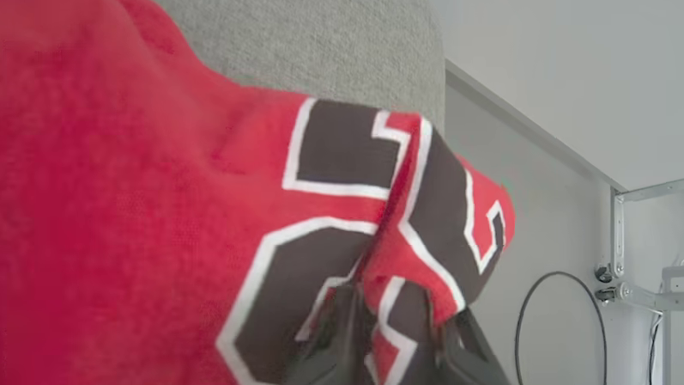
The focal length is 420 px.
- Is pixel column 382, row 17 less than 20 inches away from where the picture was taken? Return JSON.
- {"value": true}
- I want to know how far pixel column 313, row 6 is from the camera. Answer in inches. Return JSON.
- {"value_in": 9.1}
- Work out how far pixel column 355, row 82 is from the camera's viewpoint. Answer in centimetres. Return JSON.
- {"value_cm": 23.7}
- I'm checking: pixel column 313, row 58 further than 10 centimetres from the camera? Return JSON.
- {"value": true}
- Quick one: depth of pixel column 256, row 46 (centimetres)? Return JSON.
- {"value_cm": 20.0}
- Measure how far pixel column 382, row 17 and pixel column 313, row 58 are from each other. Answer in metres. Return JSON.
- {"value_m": 0.076}
